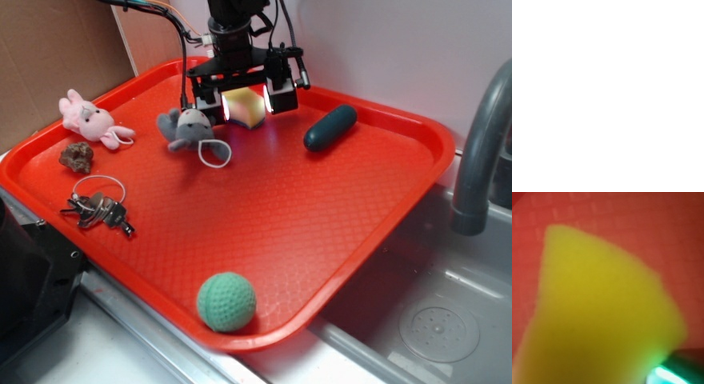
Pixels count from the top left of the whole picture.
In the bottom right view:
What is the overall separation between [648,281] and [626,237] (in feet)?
0.066

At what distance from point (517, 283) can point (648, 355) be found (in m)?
0.056

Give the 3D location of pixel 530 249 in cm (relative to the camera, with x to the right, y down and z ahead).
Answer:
(-3.1, -1.6, 8.2)

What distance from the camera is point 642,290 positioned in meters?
0.085

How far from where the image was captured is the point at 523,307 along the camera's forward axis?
0.076 m

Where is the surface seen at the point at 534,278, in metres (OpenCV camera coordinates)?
(-0.028, -0.004, 0.080)

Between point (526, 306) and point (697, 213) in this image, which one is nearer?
point (526, 306)

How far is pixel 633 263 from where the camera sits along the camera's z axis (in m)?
0.088

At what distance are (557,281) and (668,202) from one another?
0.059 meters

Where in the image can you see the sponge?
[596, 344]

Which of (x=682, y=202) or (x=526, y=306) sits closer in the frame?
(x=526, y=306)

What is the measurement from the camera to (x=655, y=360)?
77 mm

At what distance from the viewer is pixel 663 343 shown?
0.079 meters

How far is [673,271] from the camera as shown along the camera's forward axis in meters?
0.089

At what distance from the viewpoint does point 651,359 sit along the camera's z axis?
0.077m

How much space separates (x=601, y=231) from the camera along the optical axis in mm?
89

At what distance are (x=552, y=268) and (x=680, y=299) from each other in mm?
52
